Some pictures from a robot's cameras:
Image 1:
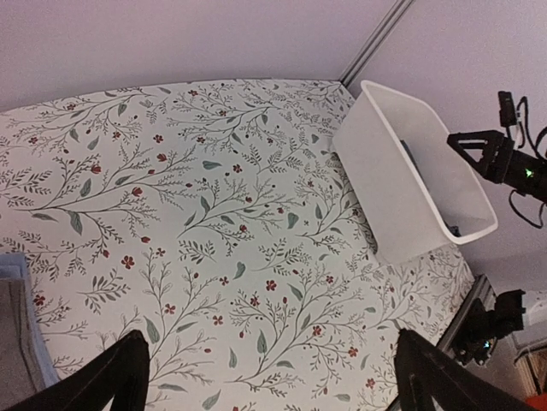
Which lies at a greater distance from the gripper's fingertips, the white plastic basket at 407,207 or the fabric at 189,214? the white plastic basket
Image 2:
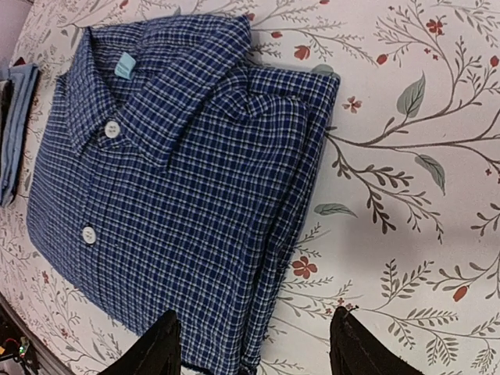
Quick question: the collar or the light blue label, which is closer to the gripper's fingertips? the collar
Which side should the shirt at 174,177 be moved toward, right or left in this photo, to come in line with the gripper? right
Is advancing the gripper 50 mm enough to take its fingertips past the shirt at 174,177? no
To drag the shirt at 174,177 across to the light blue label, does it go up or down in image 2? up
